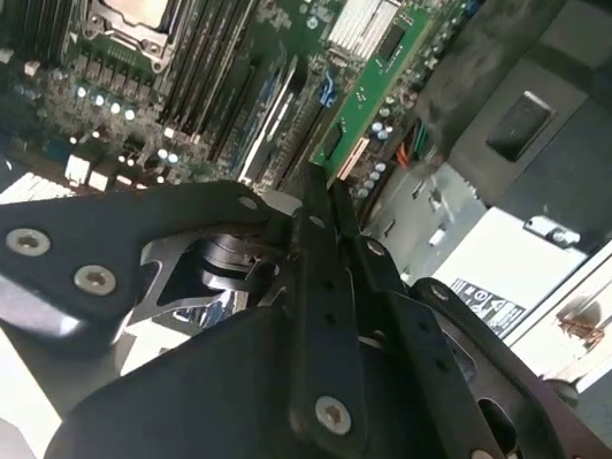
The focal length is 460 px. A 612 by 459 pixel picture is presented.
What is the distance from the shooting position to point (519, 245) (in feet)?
0.837

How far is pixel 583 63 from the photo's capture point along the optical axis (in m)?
0.211

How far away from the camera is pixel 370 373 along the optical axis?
0.293 ft

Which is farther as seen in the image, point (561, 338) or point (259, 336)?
point (561, 338)

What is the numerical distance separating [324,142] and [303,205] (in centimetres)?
5.3

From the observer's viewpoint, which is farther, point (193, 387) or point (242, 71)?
point (242, 71)

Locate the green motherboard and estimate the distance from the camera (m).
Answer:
[73, 94], 0.362 m

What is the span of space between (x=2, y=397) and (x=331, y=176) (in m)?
0.114

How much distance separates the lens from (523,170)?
0.228 metres

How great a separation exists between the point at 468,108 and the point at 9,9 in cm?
33.7

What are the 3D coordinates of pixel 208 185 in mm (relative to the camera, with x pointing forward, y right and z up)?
(113, -24, 11)

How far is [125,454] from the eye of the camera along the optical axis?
0.182 ft

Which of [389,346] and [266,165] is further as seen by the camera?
[266,165]

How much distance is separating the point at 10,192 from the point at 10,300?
12.77 inches

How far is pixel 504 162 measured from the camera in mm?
235

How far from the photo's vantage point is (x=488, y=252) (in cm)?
25.9

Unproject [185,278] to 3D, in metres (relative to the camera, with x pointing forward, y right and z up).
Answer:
(0.110, -0.029, -0.012)

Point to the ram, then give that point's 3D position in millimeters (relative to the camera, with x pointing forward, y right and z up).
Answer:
(376, 82), at (163, 25, 53)

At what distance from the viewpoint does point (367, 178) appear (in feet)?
1.280
